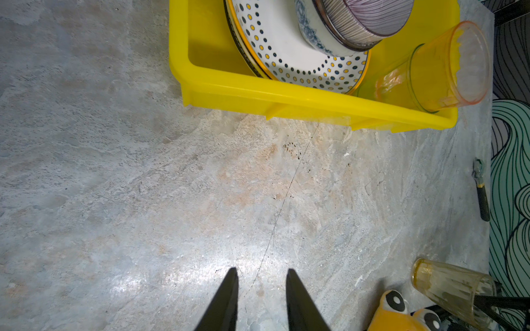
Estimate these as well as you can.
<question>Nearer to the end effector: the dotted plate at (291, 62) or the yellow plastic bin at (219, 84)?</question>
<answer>yellow plastic bin</answer>
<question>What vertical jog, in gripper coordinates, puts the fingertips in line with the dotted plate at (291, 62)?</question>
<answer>0.096 m up</answer>
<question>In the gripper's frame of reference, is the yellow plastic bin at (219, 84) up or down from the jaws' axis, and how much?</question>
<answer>0.079 m up</answer>
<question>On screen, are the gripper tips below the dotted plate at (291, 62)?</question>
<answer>yes</answer>
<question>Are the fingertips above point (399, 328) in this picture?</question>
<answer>yes</answer>
